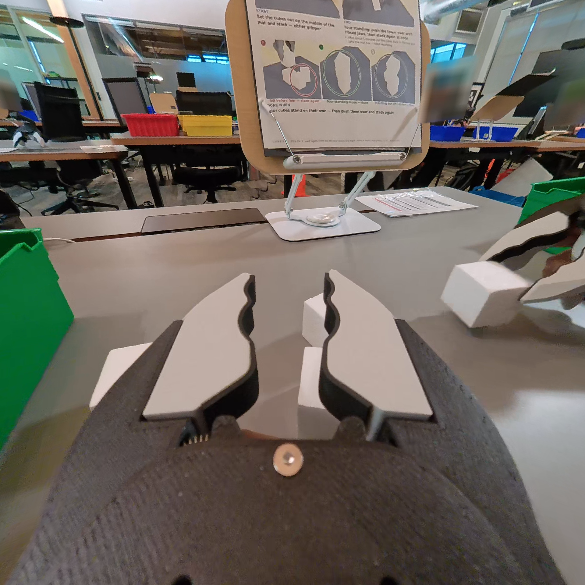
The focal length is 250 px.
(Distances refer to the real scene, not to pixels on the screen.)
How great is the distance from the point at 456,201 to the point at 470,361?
646 mm

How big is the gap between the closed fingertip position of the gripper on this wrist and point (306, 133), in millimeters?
329

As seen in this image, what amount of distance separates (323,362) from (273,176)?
185.30 inches

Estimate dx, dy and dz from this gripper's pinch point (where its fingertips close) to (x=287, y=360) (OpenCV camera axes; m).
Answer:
(-0.003, 0.077, 0.097)

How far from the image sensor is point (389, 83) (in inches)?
15.70

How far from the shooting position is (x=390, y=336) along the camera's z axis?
0.276 ft

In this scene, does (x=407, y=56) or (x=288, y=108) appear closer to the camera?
(x=288, y=108)

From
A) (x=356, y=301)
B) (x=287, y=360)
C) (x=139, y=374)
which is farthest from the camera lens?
(x=287, y=360)

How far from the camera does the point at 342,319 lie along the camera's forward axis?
0.093 meters

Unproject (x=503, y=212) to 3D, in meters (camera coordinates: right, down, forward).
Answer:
(0.546, -0.206, 0.635)

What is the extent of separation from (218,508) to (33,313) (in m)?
0.271

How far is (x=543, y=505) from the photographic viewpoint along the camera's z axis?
15.4 cm

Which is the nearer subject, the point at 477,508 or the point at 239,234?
the point at 477,508

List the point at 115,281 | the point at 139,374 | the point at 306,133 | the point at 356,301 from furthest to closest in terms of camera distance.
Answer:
the point at 306,133
the point at 115,281
the point at 356,301
the point at 139,374

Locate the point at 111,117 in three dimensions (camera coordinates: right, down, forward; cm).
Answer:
(-357.2, -346.9, 485.6)

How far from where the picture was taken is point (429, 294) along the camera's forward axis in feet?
1.100

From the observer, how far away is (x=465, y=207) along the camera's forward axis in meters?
0.659

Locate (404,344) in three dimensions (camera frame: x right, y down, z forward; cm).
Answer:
(3.7, 1.7, 8.1)

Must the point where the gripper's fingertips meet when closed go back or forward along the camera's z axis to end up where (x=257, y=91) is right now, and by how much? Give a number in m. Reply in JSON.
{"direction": "forward", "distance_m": 0.206}

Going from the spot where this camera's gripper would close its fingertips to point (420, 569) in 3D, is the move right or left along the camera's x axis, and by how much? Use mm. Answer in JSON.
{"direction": "right", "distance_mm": 21}

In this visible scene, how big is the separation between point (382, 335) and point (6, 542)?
233 mm

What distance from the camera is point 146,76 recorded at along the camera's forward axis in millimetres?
3300

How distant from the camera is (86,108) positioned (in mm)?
4471

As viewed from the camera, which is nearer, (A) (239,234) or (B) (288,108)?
(B) (288,108)

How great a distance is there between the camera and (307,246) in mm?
453

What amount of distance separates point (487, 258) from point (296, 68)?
0.368m

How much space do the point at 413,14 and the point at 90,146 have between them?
1.838m
